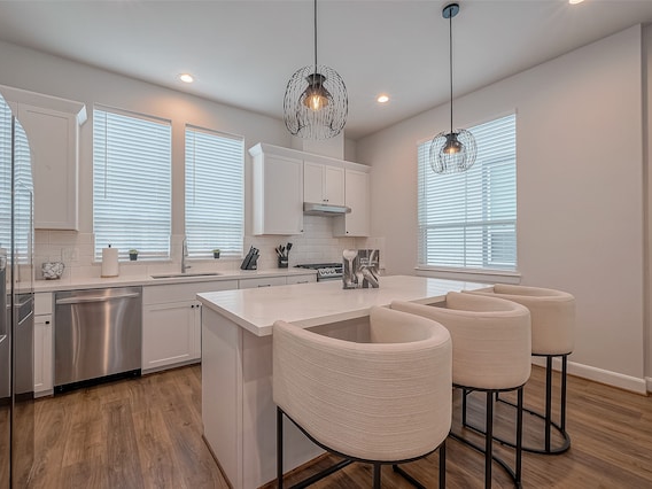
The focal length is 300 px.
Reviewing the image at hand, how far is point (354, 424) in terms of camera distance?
3.04ft

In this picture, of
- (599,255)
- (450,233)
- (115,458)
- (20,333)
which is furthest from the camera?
(450,233)

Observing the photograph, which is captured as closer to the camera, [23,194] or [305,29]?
[23,194]

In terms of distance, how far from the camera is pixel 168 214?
3439 mm

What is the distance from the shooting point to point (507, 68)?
3.27 meters

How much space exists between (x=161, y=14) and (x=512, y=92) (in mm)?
3506

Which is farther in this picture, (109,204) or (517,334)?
(109,204)

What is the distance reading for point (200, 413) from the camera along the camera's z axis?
7.17 feet

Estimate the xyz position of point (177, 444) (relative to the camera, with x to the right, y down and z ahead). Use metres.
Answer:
(-0.92, 1.24, 1.83)

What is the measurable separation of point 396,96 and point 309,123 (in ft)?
7.28

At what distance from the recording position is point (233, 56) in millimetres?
2898

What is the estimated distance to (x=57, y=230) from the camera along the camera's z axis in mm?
2694

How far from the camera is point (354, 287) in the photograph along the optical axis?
82.9 inches

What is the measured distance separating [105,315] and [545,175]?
436 cm

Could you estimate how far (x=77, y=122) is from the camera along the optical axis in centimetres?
270

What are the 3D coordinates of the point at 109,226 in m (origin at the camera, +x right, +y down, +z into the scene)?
(-2.29, -0.19, 3.08)

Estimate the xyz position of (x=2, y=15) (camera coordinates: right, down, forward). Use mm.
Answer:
(-2539, -1795, 2245)

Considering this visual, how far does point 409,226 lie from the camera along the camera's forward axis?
14.7 ft

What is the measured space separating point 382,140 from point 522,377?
4.11 meters

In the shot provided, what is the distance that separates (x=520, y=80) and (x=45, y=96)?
458cm

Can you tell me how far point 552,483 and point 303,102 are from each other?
96.8 inches

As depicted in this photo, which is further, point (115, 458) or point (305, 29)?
point (305, 29)

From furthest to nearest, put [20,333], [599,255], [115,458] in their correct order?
[599,255] → [115,458] → [20,333]
